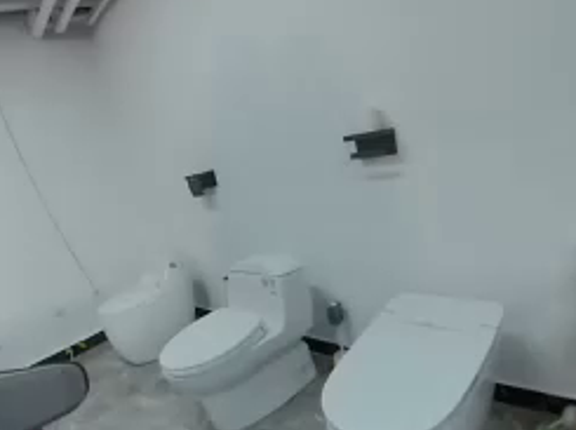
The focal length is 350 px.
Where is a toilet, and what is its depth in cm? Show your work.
Position in the image: (240, 358)
Edges: (200, 399), (306, 287)
Size in the image = sqrt((306 - 200)^2 + (399 - 287)^2) = 154 px
Real size ≈ 70.4 cm
Depth = focal length * real size / size in the image = 350 * 70.4 / 154 = 160.0 cm
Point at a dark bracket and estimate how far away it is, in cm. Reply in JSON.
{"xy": [372, 146], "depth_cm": 124.4}
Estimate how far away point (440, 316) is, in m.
1.041
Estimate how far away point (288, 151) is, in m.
1.557
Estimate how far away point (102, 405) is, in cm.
200.6
